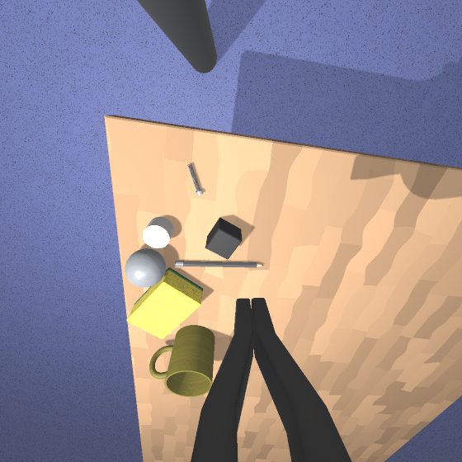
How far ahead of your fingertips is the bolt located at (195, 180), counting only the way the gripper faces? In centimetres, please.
about 19.3 cm

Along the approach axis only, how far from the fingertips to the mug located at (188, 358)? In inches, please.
about 5.2 in

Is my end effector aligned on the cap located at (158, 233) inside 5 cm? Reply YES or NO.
NO

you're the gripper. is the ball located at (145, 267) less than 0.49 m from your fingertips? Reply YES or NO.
YES

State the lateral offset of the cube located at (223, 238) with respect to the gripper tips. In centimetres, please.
1.9 cm to the left

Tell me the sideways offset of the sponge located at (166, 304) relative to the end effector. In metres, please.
0.112 m to the left

